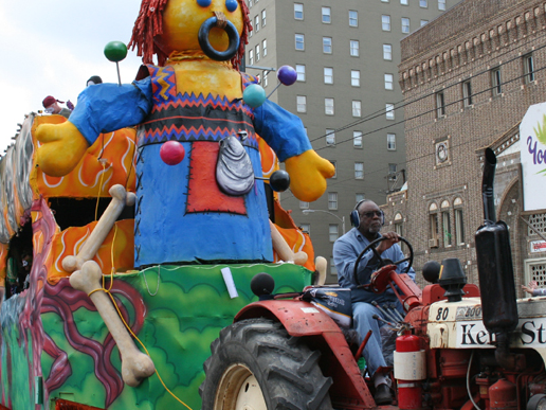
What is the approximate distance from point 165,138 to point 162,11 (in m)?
1.35

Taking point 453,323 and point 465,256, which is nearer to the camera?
point 453,323

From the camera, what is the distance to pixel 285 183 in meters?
7.15

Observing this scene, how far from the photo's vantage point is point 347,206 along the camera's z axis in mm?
53323

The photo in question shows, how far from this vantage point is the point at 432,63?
33.5m

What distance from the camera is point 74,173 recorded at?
287 inches

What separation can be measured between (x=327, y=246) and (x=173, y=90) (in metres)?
46.8

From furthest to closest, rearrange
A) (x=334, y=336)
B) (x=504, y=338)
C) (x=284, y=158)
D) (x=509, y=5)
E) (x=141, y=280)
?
(x=509, y=5) > (x=284, y=158) > (x=141, y=280) > (x=334, y=336) > (x=504, y=338)

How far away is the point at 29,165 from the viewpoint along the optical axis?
25.8ft

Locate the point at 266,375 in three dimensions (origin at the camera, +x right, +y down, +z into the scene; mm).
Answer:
(-39, 977, 4108)

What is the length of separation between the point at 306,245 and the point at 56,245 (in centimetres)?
265

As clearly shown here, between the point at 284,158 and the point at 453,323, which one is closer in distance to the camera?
the point at 453,323

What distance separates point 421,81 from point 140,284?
30.2m

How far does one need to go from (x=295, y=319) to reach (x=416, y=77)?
104 ft

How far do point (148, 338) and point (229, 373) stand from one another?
1.47 metres

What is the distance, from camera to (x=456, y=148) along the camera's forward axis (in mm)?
31846

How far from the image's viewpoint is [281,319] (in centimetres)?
448

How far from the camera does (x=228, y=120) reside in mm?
7025

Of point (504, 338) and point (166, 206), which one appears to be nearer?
point (504, 338)

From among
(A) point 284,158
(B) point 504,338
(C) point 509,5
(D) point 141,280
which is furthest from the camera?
(C) point 509,5

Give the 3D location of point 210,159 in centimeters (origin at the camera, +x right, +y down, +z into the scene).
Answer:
(-60, -43, 679)

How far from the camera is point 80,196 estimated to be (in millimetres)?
7391

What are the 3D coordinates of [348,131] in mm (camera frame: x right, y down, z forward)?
(5791, -5591, 54607)
